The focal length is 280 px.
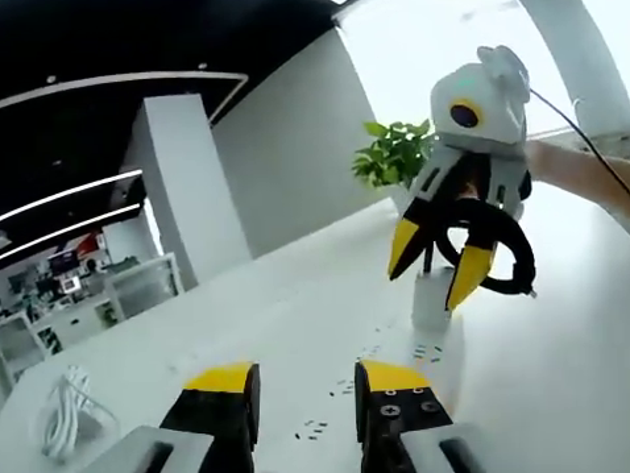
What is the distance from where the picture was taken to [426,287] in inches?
8.64

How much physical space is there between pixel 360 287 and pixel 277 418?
10.92 inches

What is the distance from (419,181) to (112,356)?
24.75 inches

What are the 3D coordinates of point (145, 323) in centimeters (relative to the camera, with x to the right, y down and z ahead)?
(-45.8, 24.0, 63.3)

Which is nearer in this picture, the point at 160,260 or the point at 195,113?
the point at 160,260

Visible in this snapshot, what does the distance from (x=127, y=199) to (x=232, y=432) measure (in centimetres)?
594.9

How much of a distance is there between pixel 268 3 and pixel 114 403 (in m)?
2.755

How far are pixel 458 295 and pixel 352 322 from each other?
7.23 inches

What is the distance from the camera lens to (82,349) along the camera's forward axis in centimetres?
51.6

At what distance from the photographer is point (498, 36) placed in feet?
4.599

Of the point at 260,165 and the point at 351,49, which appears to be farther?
the point at 260,165

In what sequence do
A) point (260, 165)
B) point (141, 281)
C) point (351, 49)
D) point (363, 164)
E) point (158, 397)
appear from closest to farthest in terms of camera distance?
1. point (158, 397)
2. point (363, 164)
3. point (141, 281)
4. point (351, 49)
5. point (260, 165)

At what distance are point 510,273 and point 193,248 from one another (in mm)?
2809

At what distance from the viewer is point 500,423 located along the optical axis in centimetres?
11.9

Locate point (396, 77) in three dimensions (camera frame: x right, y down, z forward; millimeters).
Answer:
(730, -1394, 2095)

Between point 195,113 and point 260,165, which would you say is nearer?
point 195,113

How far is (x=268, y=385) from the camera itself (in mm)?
255

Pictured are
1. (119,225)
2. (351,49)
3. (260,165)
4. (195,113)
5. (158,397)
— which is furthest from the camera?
(119,225)

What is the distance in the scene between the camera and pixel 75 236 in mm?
3942

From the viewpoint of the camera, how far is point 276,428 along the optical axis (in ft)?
0.603

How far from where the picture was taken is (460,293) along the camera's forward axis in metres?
0.174

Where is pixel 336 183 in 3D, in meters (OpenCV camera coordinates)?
(0.224, -0.536, 2.810)

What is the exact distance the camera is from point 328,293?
47.0 cm
